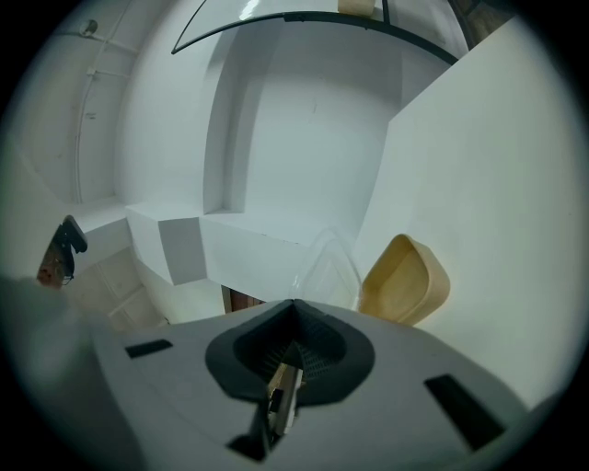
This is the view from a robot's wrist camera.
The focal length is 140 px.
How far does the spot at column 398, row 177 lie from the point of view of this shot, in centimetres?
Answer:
roughly 26.7 centimetres
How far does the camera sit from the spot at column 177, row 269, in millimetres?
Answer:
roughly 611 millimetres
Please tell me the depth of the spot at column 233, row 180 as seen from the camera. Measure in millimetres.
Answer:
roughly 687 millimetres
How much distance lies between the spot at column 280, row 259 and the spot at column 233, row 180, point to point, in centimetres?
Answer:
roughly 49.1 centimetres
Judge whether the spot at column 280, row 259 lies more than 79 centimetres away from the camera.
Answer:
no
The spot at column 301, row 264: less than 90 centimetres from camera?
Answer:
yes
